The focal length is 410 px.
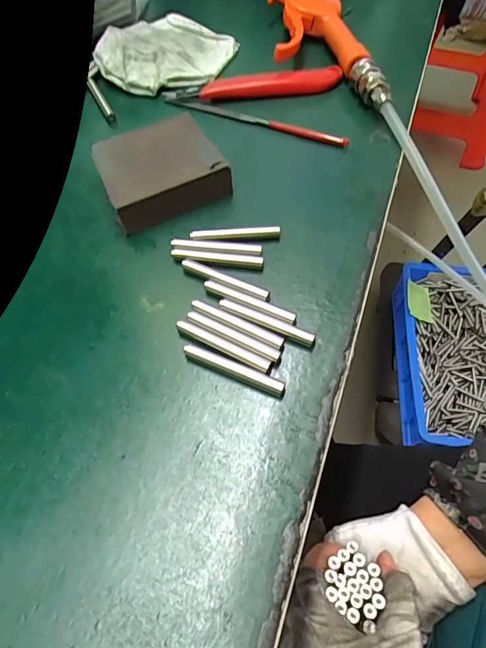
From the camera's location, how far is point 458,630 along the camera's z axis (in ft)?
0.874

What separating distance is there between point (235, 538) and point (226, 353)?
0.089 m

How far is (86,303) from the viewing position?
247 mm

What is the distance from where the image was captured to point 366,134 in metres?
0.317

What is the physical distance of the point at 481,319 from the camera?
0.910 meters

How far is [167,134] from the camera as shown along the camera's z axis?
0.283 metres

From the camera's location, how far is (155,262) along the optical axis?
25.9cm

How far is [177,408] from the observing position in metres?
0.213

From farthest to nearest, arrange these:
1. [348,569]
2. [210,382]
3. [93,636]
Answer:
[348,569] → [210,382] → [93,636]

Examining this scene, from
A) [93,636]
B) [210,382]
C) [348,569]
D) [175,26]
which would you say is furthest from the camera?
[175,26]

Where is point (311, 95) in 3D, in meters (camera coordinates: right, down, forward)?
(0.057, -0.192, 0.343)

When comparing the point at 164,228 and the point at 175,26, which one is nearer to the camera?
the point at 164,228

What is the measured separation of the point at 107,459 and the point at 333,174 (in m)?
0.241

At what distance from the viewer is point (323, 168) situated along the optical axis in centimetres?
30.1

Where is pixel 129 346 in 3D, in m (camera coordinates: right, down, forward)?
(-0.064, 0.013, 0.231)

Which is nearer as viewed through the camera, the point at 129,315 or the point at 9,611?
the point at 9,611

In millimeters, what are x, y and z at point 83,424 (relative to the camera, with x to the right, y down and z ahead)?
(-82, 52, 210)

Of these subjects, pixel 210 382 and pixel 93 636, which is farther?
pixel 210 382

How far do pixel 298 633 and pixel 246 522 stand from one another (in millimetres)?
131

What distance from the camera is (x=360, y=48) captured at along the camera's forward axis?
0.324m

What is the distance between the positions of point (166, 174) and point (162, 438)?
16.7cm

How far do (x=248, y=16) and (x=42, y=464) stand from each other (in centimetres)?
47.3

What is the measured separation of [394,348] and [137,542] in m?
0.855
